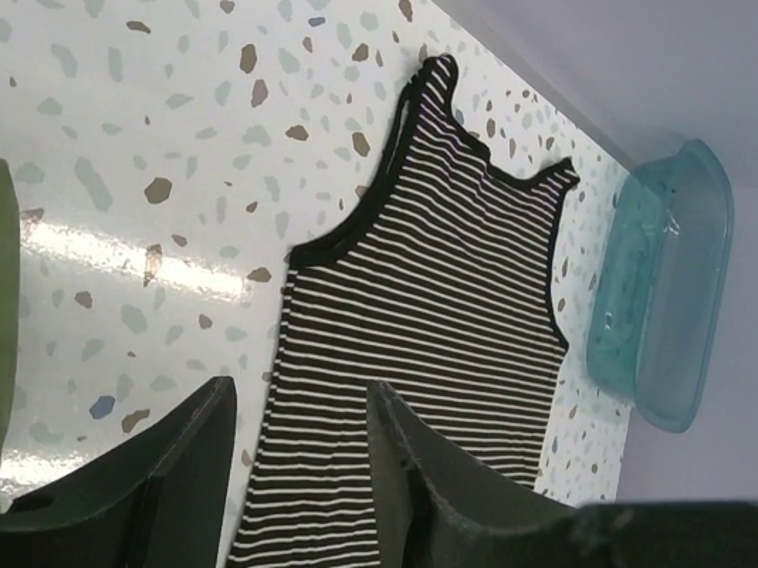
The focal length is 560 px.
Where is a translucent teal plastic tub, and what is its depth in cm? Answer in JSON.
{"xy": [669, 242], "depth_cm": 84.2}
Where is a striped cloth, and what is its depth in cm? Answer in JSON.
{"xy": [423, 297], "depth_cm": 50.0}
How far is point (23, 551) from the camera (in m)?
0.044
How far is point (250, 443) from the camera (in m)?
0.397
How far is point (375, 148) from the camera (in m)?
0.452
